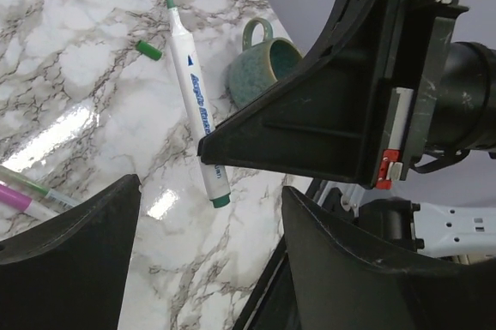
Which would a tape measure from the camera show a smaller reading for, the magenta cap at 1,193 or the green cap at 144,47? the magenta cap
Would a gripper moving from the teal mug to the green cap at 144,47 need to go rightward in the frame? no
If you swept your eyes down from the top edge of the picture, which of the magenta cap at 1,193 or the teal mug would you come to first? the teal mug
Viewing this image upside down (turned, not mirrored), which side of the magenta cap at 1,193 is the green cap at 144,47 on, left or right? left
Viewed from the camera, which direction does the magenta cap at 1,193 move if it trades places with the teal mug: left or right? right
